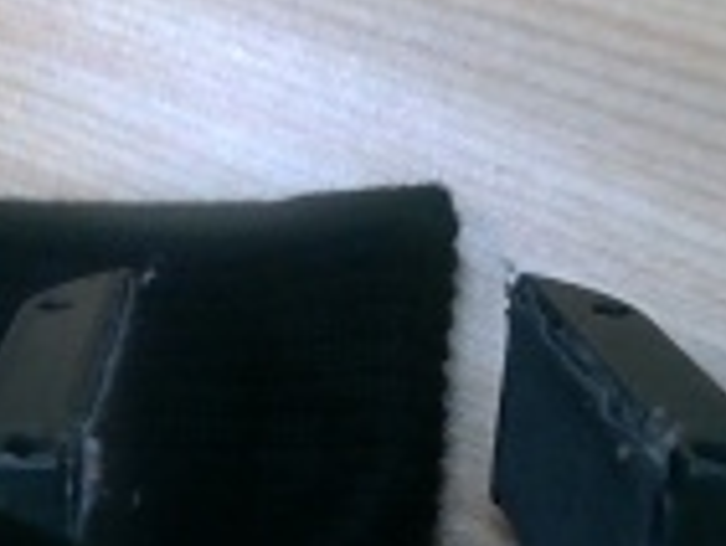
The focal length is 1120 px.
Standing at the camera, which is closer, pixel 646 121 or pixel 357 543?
pixel 357 543

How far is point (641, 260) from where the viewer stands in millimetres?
125

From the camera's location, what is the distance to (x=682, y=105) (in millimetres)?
132

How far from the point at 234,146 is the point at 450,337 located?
1.73 inches

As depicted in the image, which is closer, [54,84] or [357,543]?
[357,543]

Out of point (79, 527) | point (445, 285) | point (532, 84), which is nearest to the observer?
point (79, 527)

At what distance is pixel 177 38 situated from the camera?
143 millimetres

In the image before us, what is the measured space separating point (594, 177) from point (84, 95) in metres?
0.063

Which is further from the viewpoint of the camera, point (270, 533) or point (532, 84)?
point (532, 84)

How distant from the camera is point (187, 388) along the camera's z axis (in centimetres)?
9.9

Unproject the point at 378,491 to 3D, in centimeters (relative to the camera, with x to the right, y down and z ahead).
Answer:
(0.1, 1.9, 9.6)

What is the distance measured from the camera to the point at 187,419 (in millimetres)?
98

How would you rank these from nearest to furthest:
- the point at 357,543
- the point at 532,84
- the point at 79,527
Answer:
the point at 79,527 < the point at 357,543 < the point at 532,84

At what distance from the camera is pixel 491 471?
0.102 metres

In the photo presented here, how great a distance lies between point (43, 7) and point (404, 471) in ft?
0.285

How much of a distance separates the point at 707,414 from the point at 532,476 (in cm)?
1.8

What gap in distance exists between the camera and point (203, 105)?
139mm

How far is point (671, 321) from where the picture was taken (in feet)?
0.400

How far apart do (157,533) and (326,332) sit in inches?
0.93

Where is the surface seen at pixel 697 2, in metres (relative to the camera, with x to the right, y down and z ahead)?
(0.038, -0.031, 0.137)

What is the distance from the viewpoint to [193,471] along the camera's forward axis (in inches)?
3.78

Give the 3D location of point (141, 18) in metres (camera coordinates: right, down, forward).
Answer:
(-0.029, -0.033, 0.145)

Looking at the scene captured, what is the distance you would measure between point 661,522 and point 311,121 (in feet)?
0.248
